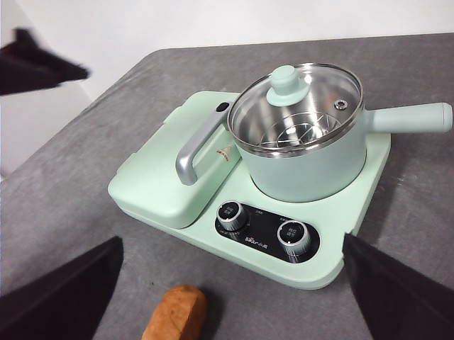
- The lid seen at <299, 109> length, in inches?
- 6.0 in
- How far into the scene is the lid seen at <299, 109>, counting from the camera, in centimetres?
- 35.8 cm
